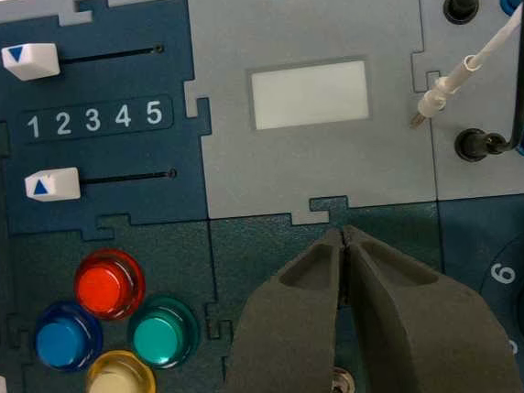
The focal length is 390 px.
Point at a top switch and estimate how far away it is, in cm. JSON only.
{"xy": [31, 62], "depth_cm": 17.1}
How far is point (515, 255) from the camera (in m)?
0.166
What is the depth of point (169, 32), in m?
0.180
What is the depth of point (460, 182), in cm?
16.8
